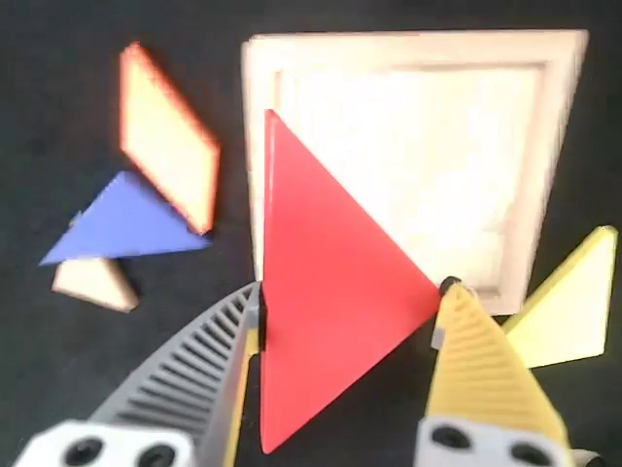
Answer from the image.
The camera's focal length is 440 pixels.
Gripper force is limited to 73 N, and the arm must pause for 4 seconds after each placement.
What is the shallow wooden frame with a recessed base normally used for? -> It is normally used to hold flat puzzle pieces in place.
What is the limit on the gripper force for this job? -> 73 N
Is the red triangle seen at (330,291) more remote from the camera than the point at (496,433)? -> yep
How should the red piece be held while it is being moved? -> Firmly, by its opposite edges.
Find out if the point at (63,108) is farther than 15 inches from the camera -> nope
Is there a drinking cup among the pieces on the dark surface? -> No, there is not.
